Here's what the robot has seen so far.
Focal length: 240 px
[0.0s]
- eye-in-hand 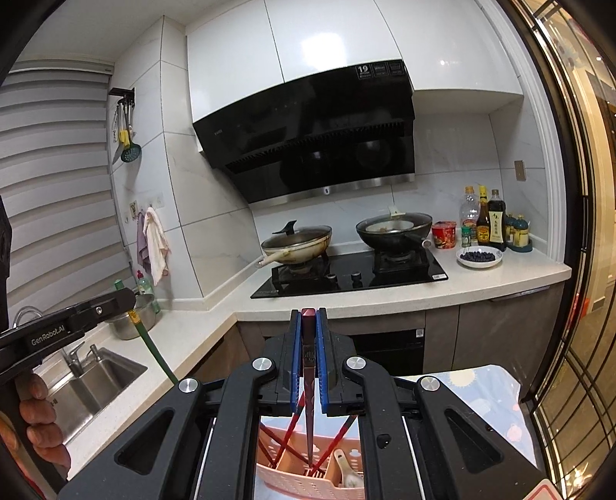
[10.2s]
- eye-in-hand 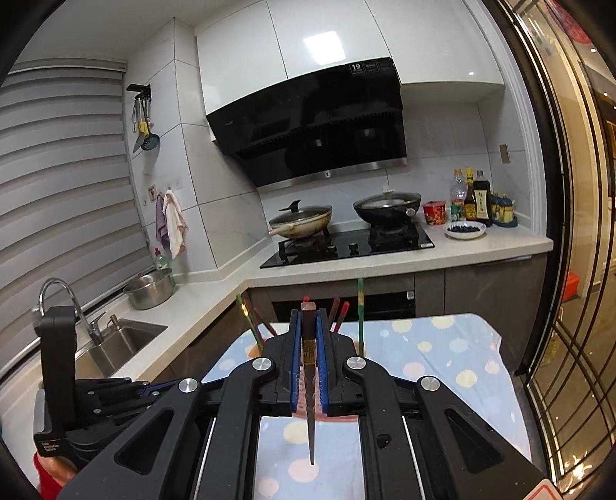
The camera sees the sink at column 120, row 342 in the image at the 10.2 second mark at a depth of 73.0 centimetres.
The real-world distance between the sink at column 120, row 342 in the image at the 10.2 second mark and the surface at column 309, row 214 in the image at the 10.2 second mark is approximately 106.1 centimetres.
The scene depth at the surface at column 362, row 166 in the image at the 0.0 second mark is 103.7 centimetres.
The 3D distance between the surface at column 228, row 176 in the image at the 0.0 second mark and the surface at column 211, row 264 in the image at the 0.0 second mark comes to 47.8 centimetres.
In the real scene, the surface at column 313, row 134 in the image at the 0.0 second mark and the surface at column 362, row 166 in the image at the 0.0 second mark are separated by 30.9 centimetres, point to point.
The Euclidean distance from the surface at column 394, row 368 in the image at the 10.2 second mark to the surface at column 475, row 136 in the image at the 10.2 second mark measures 133.9 centimetres.
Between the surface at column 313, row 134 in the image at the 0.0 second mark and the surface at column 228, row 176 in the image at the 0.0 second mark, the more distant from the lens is the surface at column 228, row 176 in the image at the 0.0 second mark.
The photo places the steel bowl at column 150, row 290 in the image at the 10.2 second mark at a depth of 86.5 centimetres.
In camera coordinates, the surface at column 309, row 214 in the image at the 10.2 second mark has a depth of 112.3 centimetres.
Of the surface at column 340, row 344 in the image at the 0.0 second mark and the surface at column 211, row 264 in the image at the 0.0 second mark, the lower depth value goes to the surface at column 340, row 344 in the image at the 0.0 second mark.
